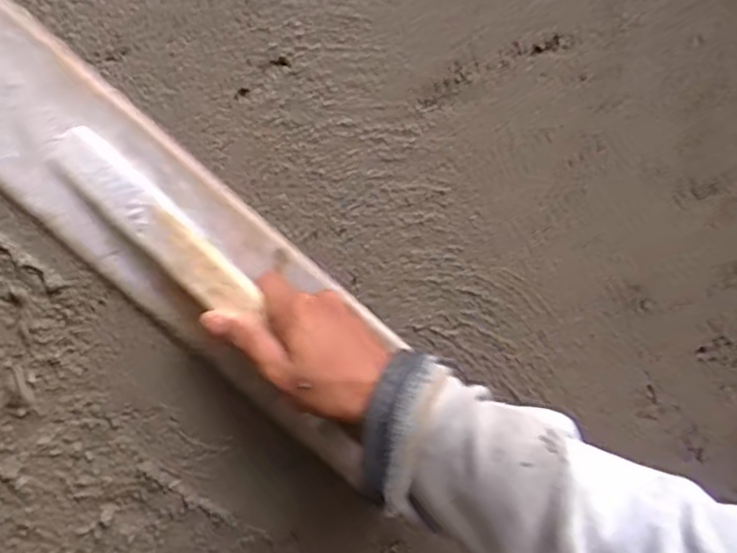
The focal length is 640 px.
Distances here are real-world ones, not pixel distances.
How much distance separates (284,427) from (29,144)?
11.15 inches

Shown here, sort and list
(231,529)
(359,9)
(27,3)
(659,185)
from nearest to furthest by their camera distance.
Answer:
(27,3), (359,9), (231,529), (659,185)

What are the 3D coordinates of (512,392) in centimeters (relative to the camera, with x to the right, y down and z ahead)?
(11.6, 9.9, 58.2)

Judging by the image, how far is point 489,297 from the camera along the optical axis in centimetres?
54.8

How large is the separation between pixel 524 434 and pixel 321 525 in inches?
9.32

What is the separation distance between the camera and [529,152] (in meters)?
0.521

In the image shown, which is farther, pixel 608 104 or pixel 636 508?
pixel 608 104

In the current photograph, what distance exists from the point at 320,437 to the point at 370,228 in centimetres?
17.0

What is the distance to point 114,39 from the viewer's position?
0.389 meters

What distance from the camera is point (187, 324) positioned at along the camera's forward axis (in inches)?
17.80

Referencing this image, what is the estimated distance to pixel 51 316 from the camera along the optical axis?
42.1 cm

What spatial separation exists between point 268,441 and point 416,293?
0.166 meters

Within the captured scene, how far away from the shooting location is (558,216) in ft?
1.808

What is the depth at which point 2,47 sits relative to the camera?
1.176 feet

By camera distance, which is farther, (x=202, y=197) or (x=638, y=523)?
(x=202, y=197)

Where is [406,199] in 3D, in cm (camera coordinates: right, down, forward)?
(2.4, -5.7, 49.6)

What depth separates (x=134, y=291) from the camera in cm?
43.3

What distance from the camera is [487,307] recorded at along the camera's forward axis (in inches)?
21.65

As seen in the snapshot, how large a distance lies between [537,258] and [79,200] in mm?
357

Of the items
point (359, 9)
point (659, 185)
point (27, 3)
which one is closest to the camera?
point (27, 3)

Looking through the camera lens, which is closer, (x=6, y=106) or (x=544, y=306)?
(x=6, y=106)

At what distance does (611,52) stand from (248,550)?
0.484 meters

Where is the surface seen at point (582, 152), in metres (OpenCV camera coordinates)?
(0.156, -0.094, 0.540)
